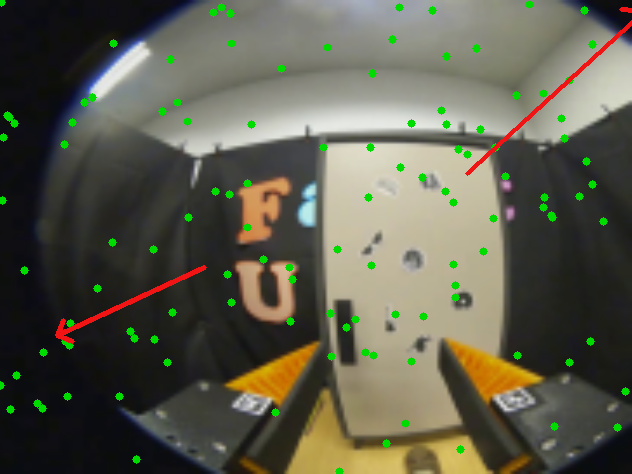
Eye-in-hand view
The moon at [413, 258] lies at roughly 38.3 centimetres from the camera.
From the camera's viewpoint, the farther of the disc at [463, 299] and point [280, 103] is point [280, 103].
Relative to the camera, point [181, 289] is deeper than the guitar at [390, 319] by 61.5 centimetres.
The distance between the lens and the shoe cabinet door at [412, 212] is 39.2 centimetres.
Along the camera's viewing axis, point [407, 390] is 35.3 centimetres out.
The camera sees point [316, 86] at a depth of 161.8 centimetres.
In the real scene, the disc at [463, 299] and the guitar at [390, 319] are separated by 14.1 centimetres, point to point.
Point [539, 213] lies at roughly 74.4 centimetres from the camera.
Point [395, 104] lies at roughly 144.0 centimetres from the camera.
